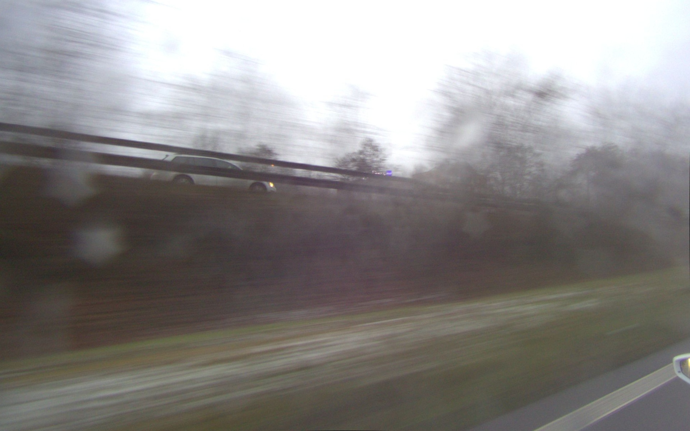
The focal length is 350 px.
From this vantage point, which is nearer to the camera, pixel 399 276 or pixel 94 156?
pixel 94 156

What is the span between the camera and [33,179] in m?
6.10

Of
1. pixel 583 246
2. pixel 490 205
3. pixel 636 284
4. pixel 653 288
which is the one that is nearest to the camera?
pixel 653 288

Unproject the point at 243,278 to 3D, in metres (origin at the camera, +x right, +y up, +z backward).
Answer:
(-2.31, -1.27, -7.83)

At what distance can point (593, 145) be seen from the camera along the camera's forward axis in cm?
1461

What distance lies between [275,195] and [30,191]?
15.0ft

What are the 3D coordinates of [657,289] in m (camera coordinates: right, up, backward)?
(6.78, -1.50, -7.75)

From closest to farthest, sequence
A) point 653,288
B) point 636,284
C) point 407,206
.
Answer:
point 653,288, point 636,284, point 407,206

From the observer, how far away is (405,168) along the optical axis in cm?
1050

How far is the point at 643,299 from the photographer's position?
6.91 m

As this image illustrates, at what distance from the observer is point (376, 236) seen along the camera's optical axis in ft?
35.5

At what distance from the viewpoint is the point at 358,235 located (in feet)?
34.7

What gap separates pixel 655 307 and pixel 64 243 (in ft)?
36.3

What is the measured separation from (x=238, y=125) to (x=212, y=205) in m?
2.11

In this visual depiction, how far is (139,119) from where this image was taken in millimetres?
6415

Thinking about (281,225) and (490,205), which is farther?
(490,205)

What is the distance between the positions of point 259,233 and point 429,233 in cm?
555

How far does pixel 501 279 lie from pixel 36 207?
35.6ft

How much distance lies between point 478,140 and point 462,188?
5.62 feet

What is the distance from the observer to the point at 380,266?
9758 millimetres

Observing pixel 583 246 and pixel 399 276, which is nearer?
pixel 399 276

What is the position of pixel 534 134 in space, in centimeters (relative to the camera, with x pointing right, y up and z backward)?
(644, 277, -1221)

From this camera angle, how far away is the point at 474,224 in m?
12.1
